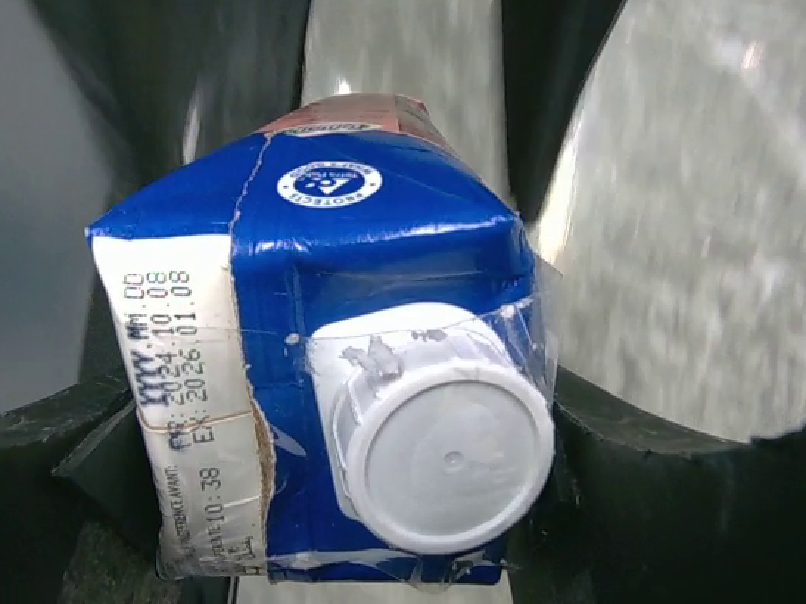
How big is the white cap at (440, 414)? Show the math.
Actual size ≈ 2.9 cm
Edges: (435, 333), (450, 552)
Size in the image = √((450 − 435)² + (552 − 333)²) = 220 px
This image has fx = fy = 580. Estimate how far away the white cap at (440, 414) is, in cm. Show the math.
Distance = focal length × actual size / size in the image = 580 × 2.9 / 220 = 7.6 cm
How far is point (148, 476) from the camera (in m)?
0.093
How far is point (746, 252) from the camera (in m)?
0.335
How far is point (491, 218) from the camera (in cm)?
7.7
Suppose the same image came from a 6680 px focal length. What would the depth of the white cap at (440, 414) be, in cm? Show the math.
Distance = focal length × actual size / size in the image = 6680 × 2.9 / 220 = 88.1 cm
